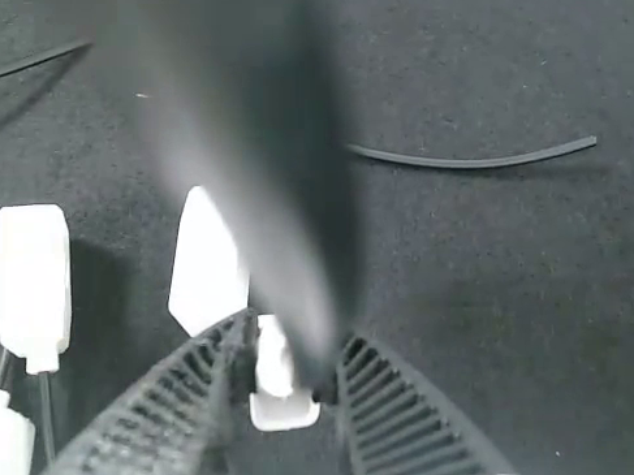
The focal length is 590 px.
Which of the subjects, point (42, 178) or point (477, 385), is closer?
point (477, 385)

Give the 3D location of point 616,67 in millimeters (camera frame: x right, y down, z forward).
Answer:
(115, -66, 227)

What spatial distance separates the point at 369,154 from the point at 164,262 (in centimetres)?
8.6

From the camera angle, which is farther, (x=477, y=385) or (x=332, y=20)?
(x=332, y=20)

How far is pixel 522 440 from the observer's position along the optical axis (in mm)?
188

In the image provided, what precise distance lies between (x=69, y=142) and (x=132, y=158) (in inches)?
1.09

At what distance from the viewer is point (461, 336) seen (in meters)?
0.200

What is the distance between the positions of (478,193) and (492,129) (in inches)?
1.06

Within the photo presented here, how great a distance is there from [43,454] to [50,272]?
0.062 meters

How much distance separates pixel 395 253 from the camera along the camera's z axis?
0.692ft

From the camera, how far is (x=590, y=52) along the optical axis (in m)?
0.230

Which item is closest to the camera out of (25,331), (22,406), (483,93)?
(25,331)

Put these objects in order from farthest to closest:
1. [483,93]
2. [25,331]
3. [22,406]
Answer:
[483,93]
[22,406]
[25,331]

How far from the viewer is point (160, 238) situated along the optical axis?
22.1 cm

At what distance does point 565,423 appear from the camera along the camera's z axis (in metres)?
0.188

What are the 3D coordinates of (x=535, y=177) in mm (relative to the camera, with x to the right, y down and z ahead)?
(80, -22, 215)

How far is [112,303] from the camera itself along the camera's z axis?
21.4cm

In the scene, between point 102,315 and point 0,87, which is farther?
point 0,87

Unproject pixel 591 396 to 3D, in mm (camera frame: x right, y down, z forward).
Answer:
(87, 50, 190)

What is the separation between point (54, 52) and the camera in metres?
0.254

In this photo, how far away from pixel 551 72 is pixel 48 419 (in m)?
0.222

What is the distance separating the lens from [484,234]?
0.210m

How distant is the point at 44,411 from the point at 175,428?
5.43 inches
